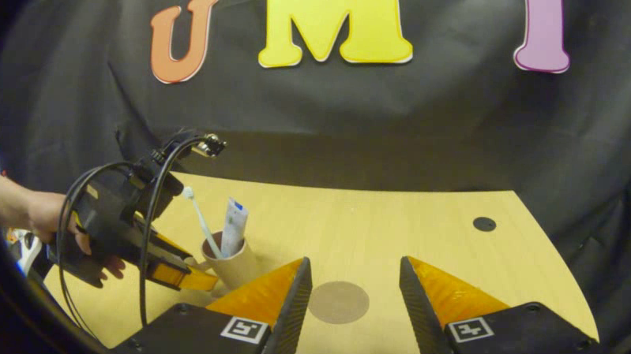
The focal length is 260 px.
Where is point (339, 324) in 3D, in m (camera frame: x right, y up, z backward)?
(0.022, -0.244, -0.310)

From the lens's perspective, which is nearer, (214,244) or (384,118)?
(214,244)

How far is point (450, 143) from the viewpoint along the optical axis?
1.605 feet

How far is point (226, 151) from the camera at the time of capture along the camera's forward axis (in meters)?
0.680

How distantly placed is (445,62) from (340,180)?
397mm

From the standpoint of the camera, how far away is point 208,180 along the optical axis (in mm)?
746

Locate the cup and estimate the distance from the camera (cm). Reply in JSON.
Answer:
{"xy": [233, 266], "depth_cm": 33.2}

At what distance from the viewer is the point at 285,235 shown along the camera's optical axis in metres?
0.506

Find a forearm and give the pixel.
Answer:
(13, 208)

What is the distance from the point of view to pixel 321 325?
0.311 meters

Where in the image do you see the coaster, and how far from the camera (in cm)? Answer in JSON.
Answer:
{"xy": [339, 302], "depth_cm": 34.8}

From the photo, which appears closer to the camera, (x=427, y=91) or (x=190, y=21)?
(x=427, y=91)

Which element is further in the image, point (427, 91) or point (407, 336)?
point (427, 91)

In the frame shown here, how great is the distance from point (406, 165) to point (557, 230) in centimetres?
54.1

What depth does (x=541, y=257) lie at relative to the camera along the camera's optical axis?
312 millimetres

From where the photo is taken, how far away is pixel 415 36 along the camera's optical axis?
0.395m

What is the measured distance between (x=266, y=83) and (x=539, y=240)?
72.5cm

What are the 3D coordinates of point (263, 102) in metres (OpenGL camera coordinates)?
(-0.130, 0.197, -0.577)

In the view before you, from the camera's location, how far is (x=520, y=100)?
1.232ft

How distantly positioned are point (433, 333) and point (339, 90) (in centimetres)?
51.7
